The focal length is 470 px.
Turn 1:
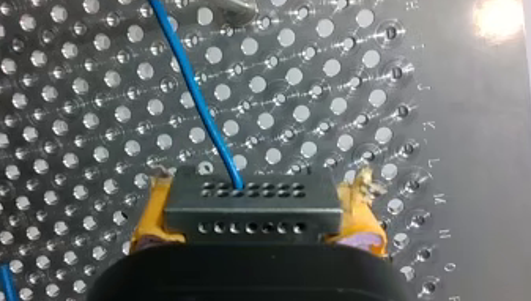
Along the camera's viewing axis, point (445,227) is 26.0 cm out.
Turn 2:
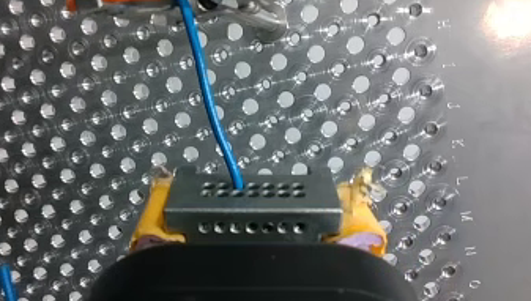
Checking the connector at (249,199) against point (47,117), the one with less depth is the connector at (249,199).
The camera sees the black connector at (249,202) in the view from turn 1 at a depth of 11.8 cm.
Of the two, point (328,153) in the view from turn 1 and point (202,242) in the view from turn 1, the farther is point (328,153) in the view from turn 1.
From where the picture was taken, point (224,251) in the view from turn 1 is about 8.7 cm away.
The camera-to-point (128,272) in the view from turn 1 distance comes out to 8.2 cm.
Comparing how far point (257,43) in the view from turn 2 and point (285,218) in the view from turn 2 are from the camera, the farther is point (257,43) in the view from turn 2.
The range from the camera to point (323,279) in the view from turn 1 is 8.0 cm.
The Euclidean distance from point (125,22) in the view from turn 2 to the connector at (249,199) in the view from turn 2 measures 17.9 cm.
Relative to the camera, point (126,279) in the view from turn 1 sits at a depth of 8.1 cm.
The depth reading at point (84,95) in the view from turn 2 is 27.5 cm.
